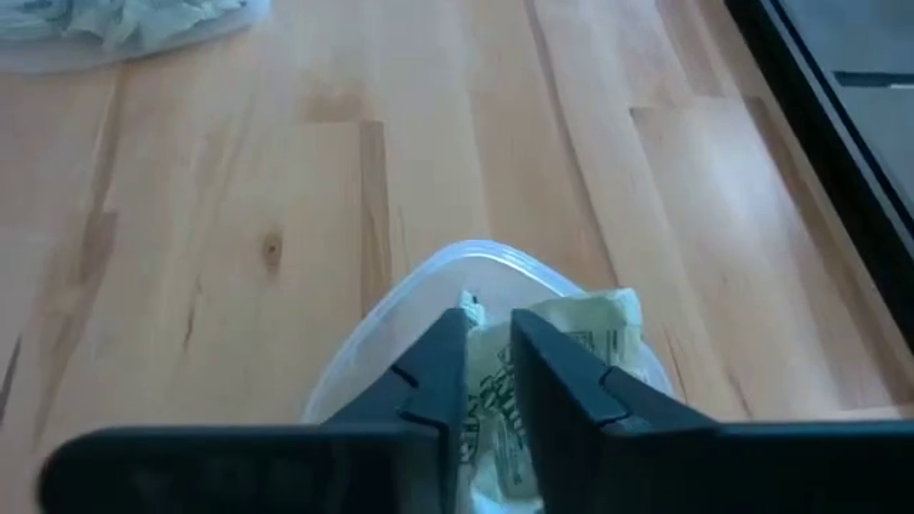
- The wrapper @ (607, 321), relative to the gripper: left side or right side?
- Right
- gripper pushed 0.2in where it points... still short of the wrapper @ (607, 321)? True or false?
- True
